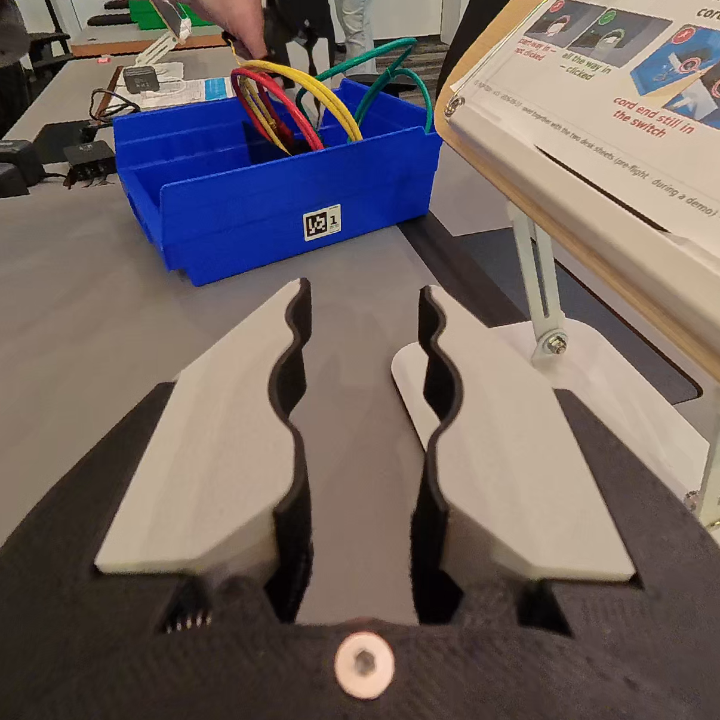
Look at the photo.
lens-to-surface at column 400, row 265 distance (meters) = 0.46
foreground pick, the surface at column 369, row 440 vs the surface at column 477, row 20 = surface at column 369, row 440
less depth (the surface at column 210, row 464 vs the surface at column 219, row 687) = surface at column 219, row 687
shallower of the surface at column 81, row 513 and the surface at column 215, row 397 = surface at column 81, row 513
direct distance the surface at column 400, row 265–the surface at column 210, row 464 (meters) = 0.40
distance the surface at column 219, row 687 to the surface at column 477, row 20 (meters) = 1.37
